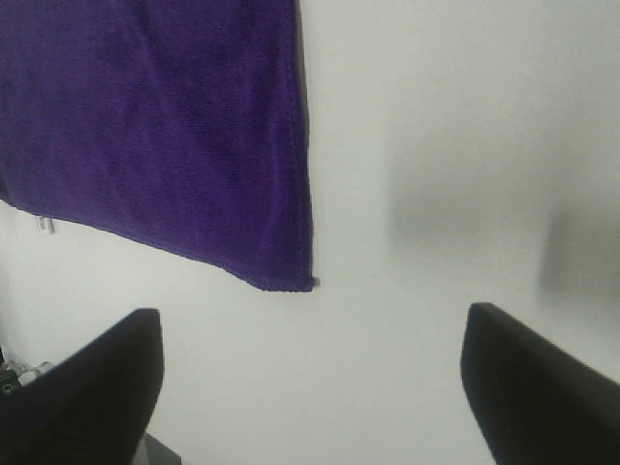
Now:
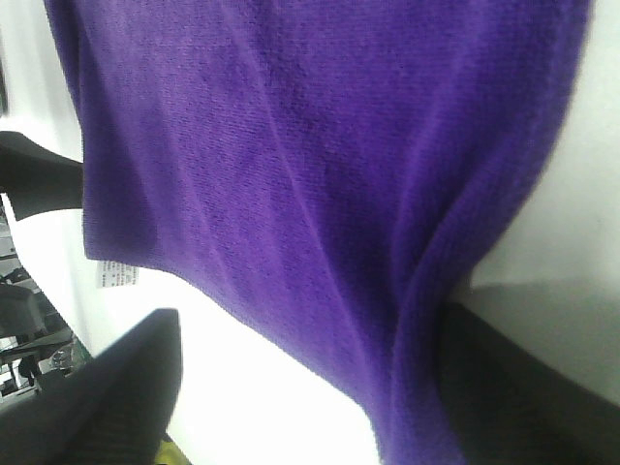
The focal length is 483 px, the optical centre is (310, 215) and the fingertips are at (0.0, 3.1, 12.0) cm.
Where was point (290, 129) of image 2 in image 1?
[165, 74]
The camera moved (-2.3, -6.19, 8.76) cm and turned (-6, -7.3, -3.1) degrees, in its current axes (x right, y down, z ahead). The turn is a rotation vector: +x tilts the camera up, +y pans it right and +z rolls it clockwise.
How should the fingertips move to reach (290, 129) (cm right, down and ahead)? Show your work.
In image 1: (165, 74)
Lens distortion: small
Corrected for the turn = (165, 74) rotated by (6, 7.3, 3.1) degrees = (235, 16)
Shift in y = 16 - 129 = -113 px
Pixels from centre = 16 - 215 = -199 px
Depth = (focal length * move down - pixels from centre * move ahead) / shift = (483 * (-6.19) - (-199) * 8.76) / (-113) = (-2989.77 - (-1743.24)) / (-113) = -1246.53 / (-113) = 11.0 cm
Right of the camera = (x - centre x) * depth / focal length = (290 - 310) * 11.0 / 483 = -0.5 cm
Down from the camera = (y - centre y) * depth / focal length = (129 - 215) * 11.0 / 483 = -2.0 cm
Offset = (right, down, depth) - fingertips = (-0.5, -2.0, 11.0) - (0.0, 3.1, 12.0) = (-0.5, -5.1, -1.0) cm
Between the fingers? no
